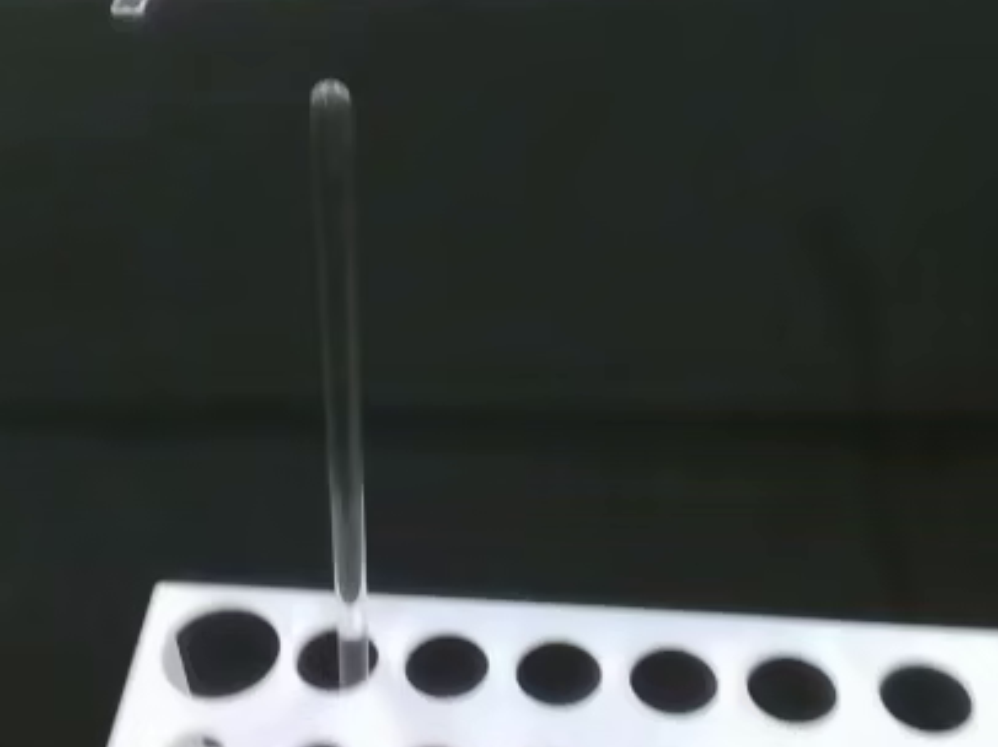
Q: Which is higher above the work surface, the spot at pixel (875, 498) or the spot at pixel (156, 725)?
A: the spot at pixel (156, 725)
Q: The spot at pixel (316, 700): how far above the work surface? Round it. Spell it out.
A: three inches
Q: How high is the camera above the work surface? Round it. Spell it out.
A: sixteen inches
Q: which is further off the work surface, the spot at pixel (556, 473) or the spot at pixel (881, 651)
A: the spot at pixel (881, 651)
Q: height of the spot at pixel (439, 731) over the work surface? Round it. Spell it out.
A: three inches
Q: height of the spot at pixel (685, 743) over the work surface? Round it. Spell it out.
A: three inches
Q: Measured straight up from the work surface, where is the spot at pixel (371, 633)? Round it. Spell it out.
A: three inches
